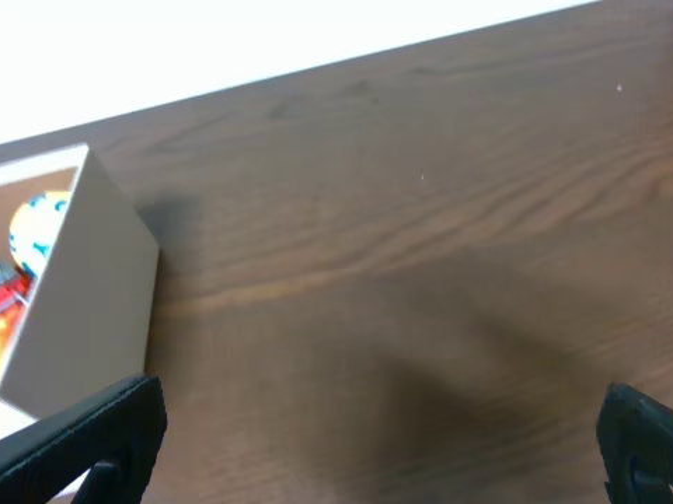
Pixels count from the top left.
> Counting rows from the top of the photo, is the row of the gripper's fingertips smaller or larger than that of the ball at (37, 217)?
Larger
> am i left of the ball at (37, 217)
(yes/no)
No
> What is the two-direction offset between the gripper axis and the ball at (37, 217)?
Left 8.3 inches, down 1.1 inches
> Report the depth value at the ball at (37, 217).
About 11.1 inches
